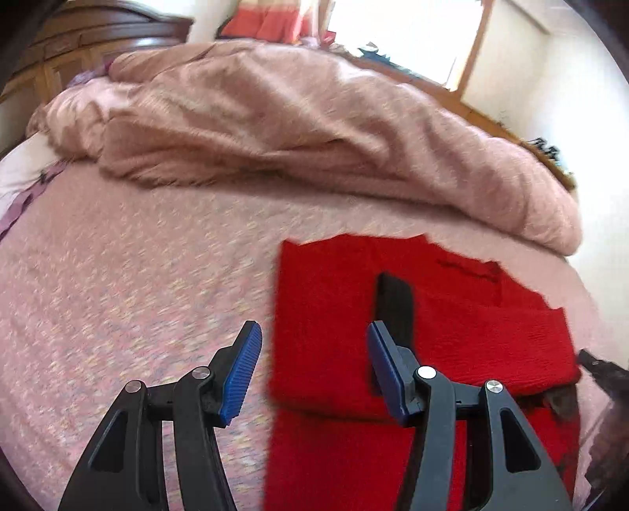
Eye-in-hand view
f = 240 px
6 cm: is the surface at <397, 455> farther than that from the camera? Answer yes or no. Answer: Yes.
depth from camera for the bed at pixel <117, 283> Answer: 17.5 cm from the camera.
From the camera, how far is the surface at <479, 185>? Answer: I'd estimate 32.3 cm.
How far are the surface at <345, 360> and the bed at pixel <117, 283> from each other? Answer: It comes to 21.7 cm.
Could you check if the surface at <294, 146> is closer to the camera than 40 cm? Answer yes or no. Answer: Yes.
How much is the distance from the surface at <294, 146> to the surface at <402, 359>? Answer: ~26.8 cm
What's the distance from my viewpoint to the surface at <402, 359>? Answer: Estimated at 8.4 cm.
